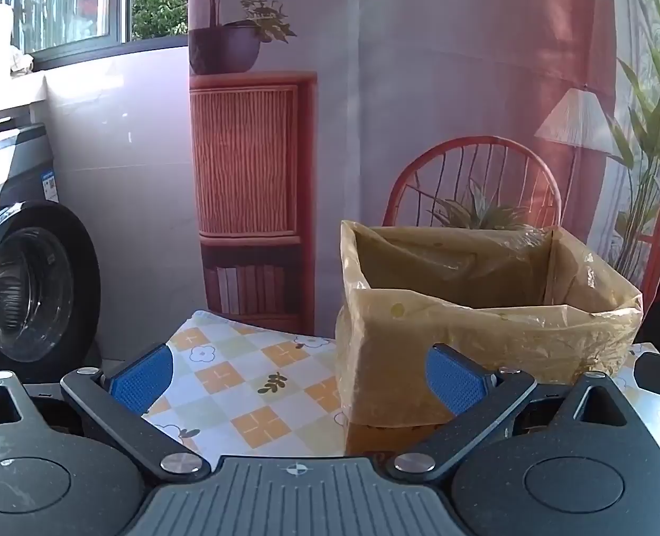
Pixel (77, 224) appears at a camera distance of 84 cm.
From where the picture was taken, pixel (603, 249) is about 81 cm away.
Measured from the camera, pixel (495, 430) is 7 cm away.
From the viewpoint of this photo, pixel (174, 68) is 82 cm away.
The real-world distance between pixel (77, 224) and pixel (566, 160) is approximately 113 cm.
